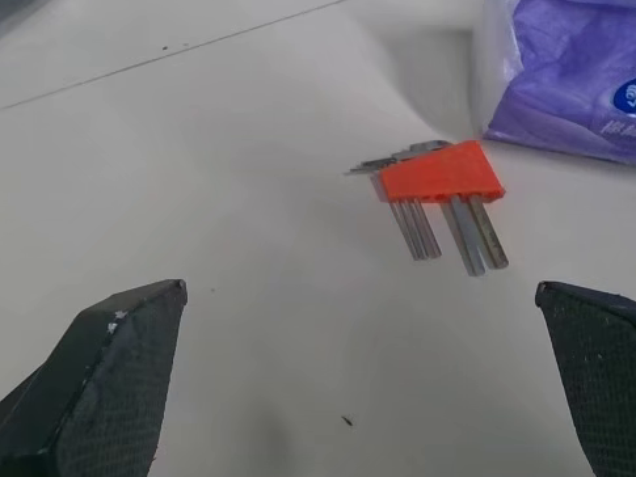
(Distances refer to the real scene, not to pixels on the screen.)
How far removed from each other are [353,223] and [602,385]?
13.3cm

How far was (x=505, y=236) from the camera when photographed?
0.210 metres

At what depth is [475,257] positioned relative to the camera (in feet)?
0.661

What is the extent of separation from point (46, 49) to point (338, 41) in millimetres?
146

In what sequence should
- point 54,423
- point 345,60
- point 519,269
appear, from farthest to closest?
1. point 345,60
2. point 519,269
3. point 54,423

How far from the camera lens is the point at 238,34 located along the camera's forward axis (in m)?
0.273

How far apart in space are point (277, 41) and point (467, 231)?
14.4 centimetres

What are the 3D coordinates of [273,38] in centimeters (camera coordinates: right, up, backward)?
(-2.3, 10.5, -27.4)

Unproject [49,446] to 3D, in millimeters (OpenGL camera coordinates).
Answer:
(-29, -23, -54)

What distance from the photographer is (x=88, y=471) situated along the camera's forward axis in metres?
0.060

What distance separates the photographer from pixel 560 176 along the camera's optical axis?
0.234 meters

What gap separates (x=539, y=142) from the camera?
0.781 feet

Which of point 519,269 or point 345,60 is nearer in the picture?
point 519,269

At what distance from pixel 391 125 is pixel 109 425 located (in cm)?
20.2

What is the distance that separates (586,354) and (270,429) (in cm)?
8.6

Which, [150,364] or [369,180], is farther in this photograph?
[369,180]

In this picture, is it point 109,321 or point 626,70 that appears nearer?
point 109,321

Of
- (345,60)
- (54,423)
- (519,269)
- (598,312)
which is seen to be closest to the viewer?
(54,423)

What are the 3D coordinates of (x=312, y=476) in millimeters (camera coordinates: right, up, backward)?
(-1, -63, -134)

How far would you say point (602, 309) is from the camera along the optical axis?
3.12 inches

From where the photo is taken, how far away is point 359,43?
0.278m

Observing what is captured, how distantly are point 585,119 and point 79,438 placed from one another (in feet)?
0.760

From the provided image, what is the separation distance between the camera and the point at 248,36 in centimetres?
27.2
